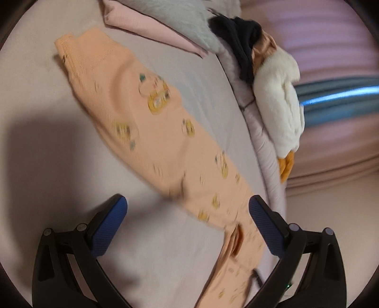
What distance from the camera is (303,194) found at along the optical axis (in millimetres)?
1297

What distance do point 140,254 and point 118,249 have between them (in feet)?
0.073

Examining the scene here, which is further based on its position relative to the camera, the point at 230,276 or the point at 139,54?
the point at 230,276

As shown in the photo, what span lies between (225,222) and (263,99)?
335 mm

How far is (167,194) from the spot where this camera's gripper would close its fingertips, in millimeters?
26

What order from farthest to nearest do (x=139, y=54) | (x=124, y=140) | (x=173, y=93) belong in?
(x=173, y=93) > (x=139, y=54) > (x=124, y=140)

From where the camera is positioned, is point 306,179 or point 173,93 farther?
point 306,179

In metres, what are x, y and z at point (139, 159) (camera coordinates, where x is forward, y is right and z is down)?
(0.124, -0.044, 0.003)

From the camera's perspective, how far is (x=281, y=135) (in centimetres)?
39.5

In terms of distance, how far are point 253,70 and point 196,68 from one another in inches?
8.33

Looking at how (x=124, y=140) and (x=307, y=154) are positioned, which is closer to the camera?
(x=124, y=140)

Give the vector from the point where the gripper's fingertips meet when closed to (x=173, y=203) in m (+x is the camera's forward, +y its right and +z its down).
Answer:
(0.018, -0.016, 0.014)

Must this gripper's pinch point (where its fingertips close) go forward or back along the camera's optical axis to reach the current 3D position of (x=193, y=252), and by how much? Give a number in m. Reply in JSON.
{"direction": "forward", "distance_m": 0.026}

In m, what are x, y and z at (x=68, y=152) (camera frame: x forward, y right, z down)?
(0.075, -0.083, -0.003)

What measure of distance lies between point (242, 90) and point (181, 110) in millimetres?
302

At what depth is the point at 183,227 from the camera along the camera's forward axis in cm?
15.2

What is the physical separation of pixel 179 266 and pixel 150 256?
47mm

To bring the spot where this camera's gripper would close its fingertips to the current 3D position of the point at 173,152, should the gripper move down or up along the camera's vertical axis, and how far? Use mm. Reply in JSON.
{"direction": "up", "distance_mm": 39}

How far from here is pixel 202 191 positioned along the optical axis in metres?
0.189

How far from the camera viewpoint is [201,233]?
17.5cm

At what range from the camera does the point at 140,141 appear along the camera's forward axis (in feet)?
0.419

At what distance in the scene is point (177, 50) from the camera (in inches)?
8.17

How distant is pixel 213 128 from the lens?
251mm

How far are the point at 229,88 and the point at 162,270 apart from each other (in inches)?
17.45

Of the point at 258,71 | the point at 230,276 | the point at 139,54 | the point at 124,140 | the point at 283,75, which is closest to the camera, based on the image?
the point at 124,140

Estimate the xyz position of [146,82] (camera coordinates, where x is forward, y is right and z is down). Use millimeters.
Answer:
(143, -47, -82)

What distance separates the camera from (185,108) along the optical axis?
194 millimetres
